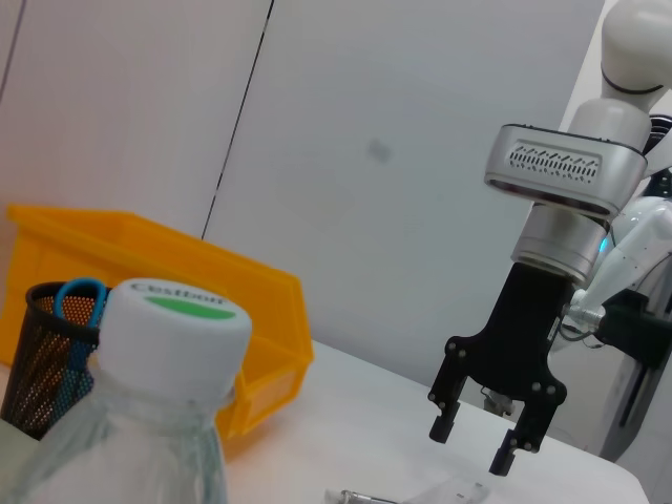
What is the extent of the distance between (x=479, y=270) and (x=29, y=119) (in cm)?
53.6

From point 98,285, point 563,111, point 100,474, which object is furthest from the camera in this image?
point 563,111

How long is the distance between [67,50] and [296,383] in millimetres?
340

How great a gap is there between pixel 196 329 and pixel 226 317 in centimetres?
1.1

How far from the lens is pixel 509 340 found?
0.492 m

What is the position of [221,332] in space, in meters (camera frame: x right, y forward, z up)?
(-0.023, 0.133, -0.016)

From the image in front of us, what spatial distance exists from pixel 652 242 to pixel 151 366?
1.850m

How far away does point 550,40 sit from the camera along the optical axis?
2.562 ft

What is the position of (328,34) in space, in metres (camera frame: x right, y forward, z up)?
(-0.001, 0.838, 0.288)

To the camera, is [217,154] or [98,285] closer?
[98,285]

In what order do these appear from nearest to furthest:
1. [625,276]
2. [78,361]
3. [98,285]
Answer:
[78,361], [98,285], [625,276]

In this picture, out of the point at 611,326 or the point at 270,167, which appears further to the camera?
the point at 611,326

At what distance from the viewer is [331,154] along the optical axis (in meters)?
0.846

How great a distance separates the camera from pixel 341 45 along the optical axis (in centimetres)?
83.5

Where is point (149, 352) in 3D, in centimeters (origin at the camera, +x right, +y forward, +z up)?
(-3.6, 13.0, -2.0)

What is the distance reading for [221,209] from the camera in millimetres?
886

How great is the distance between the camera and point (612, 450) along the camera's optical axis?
1891mm

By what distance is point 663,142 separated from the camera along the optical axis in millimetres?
1895

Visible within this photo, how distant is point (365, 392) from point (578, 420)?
179.9 cm

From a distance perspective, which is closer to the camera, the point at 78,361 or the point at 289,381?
the point at 78,361

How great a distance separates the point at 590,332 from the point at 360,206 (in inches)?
47.41

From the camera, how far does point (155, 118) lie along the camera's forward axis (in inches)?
27.34

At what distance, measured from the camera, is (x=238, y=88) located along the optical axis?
849mm
